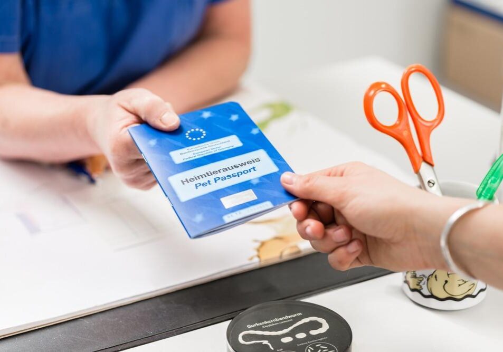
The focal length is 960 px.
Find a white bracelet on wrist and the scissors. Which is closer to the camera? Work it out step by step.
White bracelet on wrist: pixel (447, 232), depth ≈ 82.3 cm
Scissors: pixel (404, 125), depth ≈ 94.6 cm
Comparison: 82.3 < 94.6
Answer: white bracelet on wrist
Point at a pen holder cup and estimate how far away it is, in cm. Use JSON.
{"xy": [443, 280], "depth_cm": 92.0}
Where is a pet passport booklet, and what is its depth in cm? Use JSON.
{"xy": [214, 169], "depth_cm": 92.9}
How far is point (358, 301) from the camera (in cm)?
96.9
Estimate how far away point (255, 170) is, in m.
0.931
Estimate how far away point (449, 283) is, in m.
0.922
